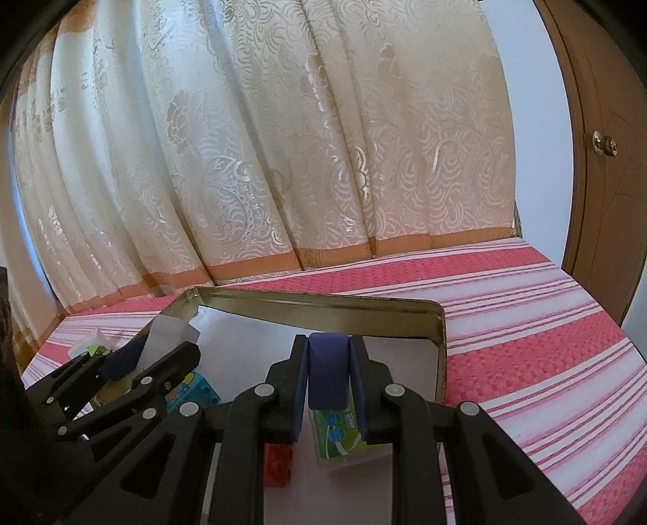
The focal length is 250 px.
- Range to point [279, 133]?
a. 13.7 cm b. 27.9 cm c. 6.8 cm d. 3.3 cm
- b
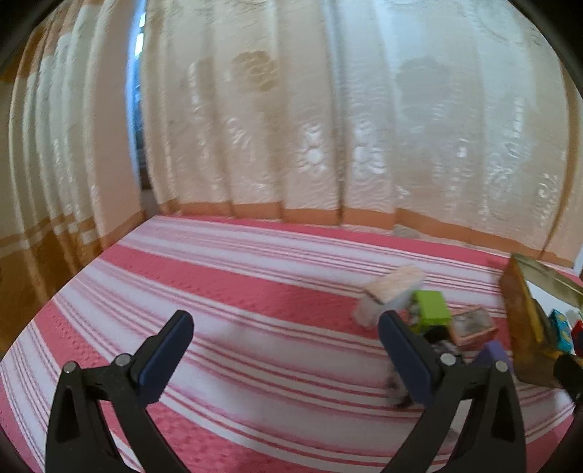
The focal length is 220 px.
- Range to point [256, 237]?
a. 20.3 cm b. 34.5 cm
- b
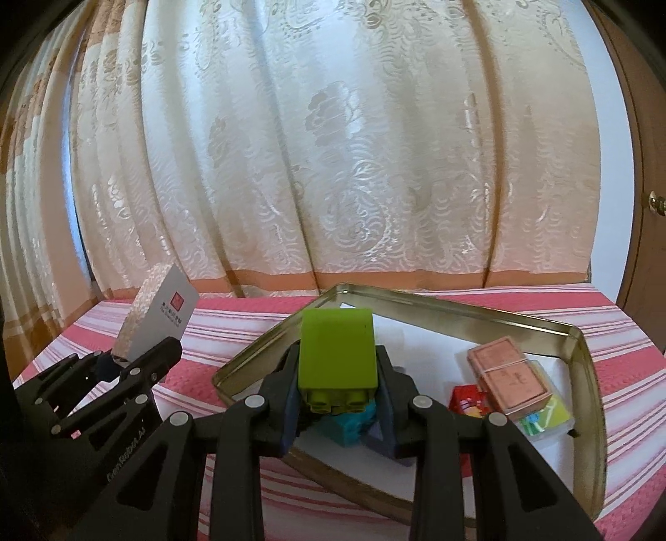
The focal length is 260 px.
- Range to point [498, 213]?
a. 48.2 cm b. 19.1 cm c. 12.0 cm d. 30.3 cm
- d
